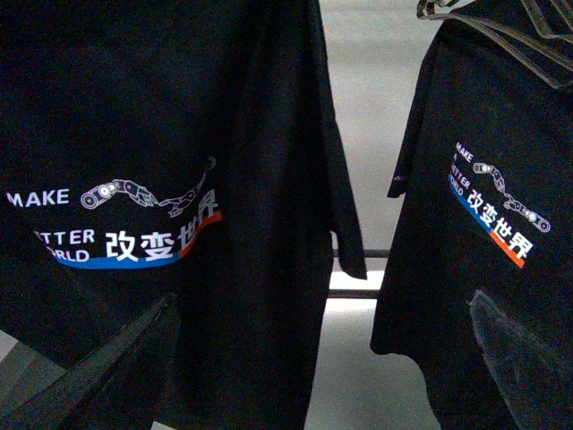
What's the depth of the spot at pixel 225,96 in this frame? [cm] Number only. 27.6
Please determine whether the spot at pixel 476,165 is closer to the camera than the spot at pixel 58,220. Yes or no? no
For the spot at pixel 61,186 and the spot at pixel 70,378, whose distance to the camera is larger? spot at pixel 61,186
What's the camera's distance to the spot at pixel 410,172? [cm] Number only. 69.3
